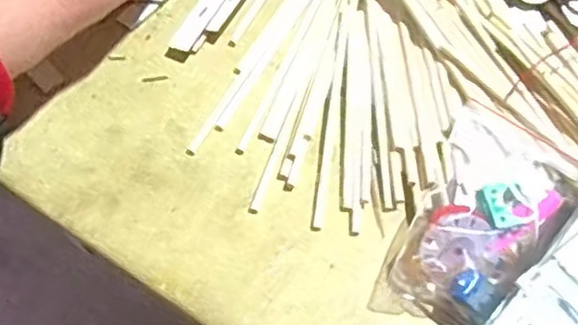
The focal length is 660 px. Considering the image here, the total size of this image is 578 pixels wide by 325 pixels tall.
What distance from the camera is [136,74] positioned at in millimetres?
416

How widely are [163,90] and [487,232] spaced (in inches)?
8.32

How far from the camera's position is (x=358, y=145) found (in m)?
0.374

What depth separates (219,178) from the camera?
37.7 centimetres

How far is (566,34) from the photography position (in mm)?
383

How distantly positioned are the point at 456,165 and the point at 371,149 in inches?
1.92

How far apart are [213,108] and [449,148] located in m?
0.142

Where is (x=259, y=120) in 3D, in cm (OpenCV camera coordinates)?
(-1.7, -2.5, 39.0)

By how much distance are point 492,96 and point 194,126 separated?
0.573 ft

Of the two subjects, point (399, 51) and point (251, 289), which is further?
point (399, 51)

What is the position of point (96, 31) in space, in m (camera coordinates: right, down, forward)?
(-0.124, -0.084, 0.432)

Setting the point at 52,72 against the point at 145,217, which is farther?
the point at 52,72

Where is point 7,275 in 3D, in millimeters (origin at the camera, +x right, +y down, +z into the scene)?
(-477, 192, 1140)

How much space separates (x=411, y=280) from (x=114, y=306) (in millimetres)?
858

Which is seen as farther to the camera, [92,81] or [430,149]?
[92,81]

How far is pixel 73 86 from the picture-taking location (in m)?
0.414

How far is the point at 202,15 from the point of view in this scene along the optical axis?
42.7 cm

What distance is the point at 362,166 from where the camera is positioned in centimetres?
36.8

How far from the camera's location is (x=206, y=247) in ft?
1.164

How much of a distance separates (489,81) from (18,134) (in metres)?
0.277

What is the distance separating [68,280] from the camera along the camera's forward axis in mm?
1132
